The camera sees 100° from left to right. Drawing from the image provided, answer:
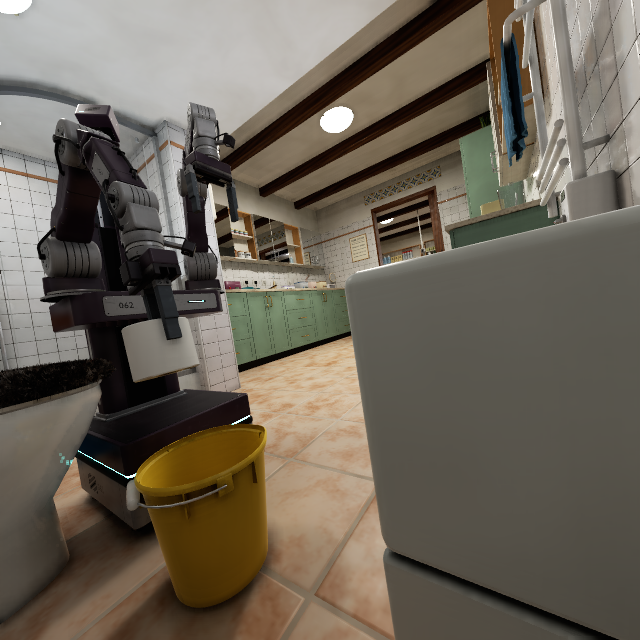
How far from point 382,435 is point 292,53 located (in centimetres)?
206.5

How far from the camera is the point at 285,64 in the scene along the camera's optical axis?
1580 millimetres

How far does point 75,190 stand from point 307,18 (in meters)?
1.51

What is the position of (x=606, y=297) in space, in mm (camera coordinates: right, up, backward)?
(170, 13, -159)

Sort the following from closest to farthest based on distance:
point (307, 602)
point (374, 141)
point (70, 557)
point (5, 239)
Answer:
point (307, 602), point (70, 557), point (5, 239), point (374, 141)

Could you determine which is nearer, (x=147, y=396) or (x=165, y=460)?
(x=165, y=460)

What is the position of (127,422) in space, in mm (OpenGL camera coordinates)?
(-593, -316, -829)

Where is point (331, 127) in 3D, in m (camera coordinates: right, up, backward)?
(0.118, 1.970, -2.752)

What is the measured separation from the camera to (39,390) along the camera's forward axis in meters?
0.52

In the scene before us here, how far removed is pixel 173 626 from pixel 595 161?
1436 mm

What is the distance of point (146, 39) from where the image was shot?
1.34 m

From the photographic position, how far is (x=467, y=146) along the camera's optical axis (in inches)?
101.17

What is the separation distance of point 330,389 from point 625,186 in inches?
57.35

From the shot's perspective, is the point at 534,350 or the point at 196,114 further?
the point at 196,114

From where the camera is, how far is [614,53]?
57.9 centimetres

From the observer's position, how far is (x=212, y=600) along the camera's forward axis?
0.47 m

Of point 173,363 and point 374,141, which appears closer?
point 173,363

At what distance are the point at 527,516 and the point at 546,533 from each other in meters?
0.01

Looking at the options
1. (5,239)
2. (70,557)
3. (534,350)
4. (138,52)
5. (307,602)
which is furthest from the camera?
(5,239)

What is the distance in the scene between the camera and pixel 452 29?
78.69 inches

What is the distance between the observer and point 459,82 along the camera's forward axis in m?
2.43

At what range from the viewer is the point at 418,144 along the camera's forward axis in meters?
3.40

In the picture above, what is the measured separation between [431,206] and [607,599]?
463.2cm
